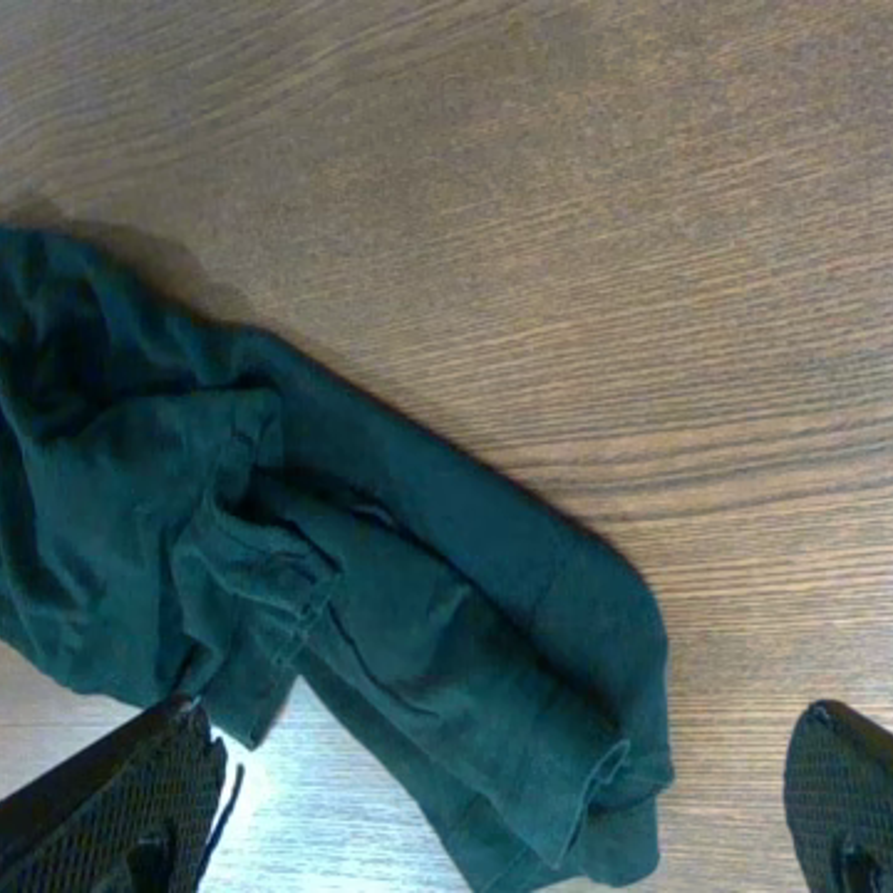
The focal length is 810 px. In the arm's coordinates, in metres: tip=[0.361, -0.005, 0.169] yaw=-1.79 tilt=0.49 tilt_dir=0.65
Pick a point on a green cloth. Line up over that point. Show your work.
Green cloth: at (202, 529)
Where the gripper would land: (712, 493)
Offset right in the image ≈ -0.194 m
Offset up in the image ≈ -0.026 m
Image right, in the arm's axes = (cos(yaw), sin(yaw)) = (cos(-1.79), sin(-1.79)) = (-0.217, -0.976)
Image up, in the arm's axes = (-sin(yaw), cos(yaw)) = (0.976, -0.217)
Move = offset right × image right + offset up × image up = -0.194 × (-0.217, -0.976) + (-0.026) × (0.976, -0.217) = (0.017, 0.195) m
Target = tip + move = (0.361, -0.005) + (0.017, 0.195) = (0.378, 0.190) m
Length of the move = √(0.017² + 0.195²) = 0.196 m
Lined up before the move (within 0.02 m)? 0.196 ≥ 0.02, so no
